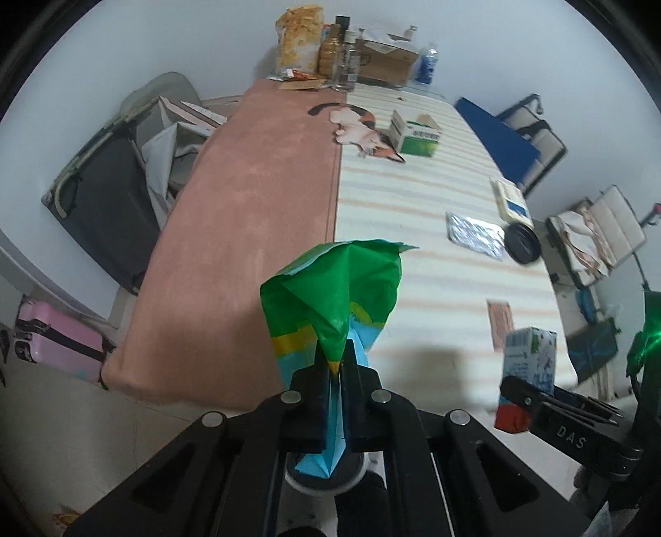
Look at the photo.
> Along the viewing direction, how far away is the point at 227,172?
It's about 39.1 centimeters away.
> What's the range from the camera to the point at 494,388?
The camera is 26.1 centimeters from the point at 494,388.
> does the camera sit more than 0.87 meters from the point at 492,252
no
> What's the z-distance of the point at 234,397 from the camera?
Around 23.4 centimeters.
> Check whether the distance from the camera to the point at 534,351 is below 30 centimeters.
yes
